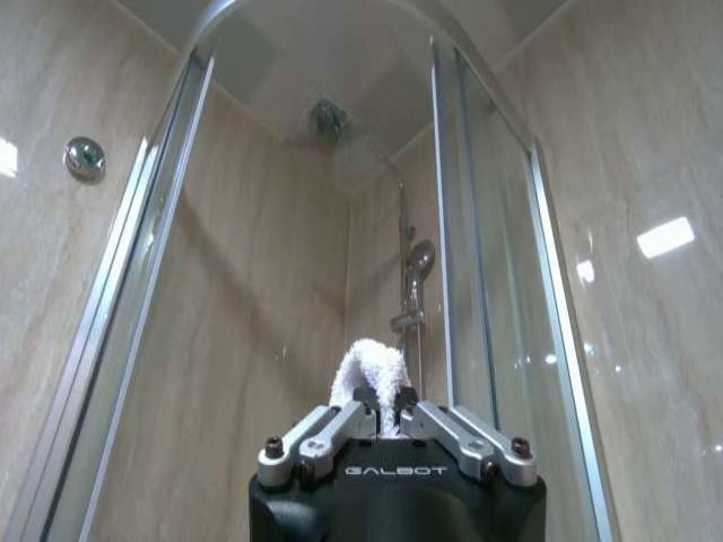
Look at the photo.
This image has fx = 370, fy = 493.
How far is the spot at (154, 89) from where the picture was taken?
Answer: 49.7 in
Say whether the spot at (549, 381) is located less than 60 in from the camera that shot this.
Answer: yes
Tell me the distance between the camera and the spot at (264, 138).
Answer: 61.2 in
Could you work out the distance between the spot at (586, 218) and the spot at (154, 89)?
Answer: 54.9 in
Estimate the distance between the camera and the spot at (77, 75).
Answer: 43.4 in
Using depth, how far is the spot at (264, 138) from the spot at (549, 381)?
Answer: 49.9 in
Looking at this photo, what's the depth of the spot at (210, 260)?
Answer: 49.5 in
